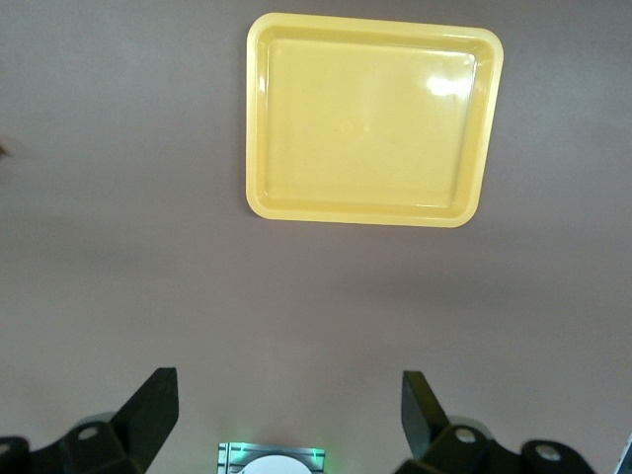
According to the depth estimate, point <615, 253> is six hundred ten millimetres from the camera.
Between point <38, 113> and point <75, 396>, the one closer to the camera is point <38, 113>.
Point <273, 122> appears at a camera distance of five hundred thirty-six millimetres.
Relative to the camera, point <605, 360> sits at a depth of six hundred sixty-nine millimetres.
